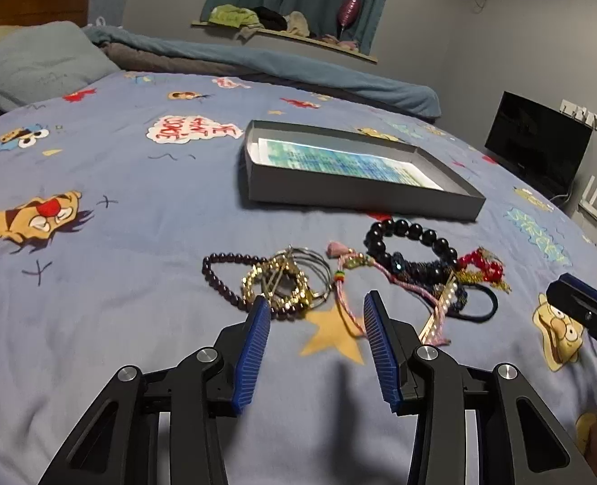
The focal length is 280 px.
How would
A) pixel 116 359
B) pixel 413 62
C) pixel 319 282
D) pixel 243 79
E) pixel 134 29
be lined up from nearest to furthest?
pixel 116 359, pixel 319 282, pixel 243 79, pixel 134 29, pixel 413 62

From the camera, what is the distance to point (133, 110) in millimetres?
423

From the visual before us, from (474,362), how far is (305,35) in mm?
2613

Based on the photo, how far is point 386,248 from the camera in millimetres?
226

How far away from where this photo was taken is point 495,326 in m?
0.162

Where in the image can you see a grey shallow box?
(354,194)

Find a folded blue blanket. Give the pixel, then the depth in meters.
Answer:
[272,66], 1.023 meters

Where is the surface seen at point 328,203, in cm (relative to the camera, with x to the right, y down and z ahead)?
(2.8, -3.7, 26.3)

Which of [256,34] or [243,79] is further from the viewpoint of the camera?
[256,34]

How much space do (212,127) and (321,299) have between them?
0.364 metres

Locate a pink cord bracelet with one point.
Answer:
(349, 296)

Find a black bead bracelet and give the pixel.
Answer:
(408,234)

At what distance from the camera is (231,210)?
0.234m

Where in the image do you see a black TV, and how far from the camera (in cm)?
(536, 143), 107.8 cm

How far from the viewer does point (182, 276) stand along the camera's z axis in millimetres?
159

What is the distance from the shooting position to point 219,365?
7.7 centimetres

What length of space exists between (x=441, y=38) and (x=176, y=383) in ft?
9.820

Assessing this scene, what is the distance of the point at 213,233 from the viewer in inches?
7.97

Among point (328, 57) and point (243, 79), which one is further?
point (328, 57)

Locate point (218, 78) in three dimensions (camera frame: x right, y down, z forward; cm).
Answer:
(-29.4, -57.1, 82.9)

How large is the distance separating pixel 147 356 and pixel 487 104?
93.92 inches

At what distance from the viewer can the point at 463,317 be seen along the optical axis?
0.165 meters
